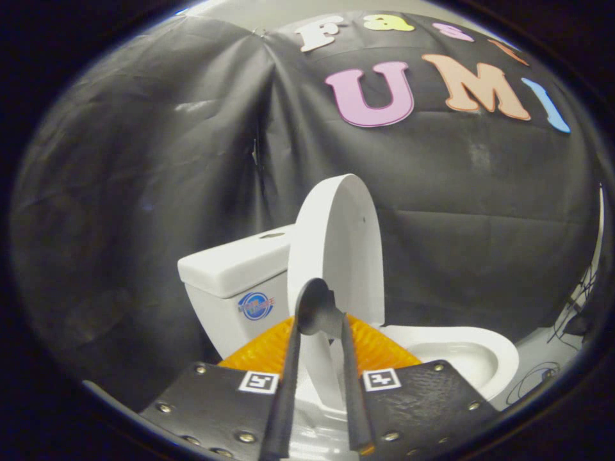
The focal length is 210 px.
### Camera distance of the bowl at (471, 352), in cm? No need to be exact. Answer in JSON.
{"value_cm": 28}

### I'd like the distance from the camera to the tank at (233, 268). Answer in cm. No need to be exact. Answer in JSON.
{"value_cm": 22}

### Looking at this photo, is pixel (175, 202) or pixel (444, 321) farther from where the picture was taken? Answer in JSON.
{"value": "pixel (444, 321)"}

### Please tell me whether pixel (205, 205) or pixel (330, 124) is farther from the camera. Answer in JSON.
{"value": "pixel (330, 124)"}

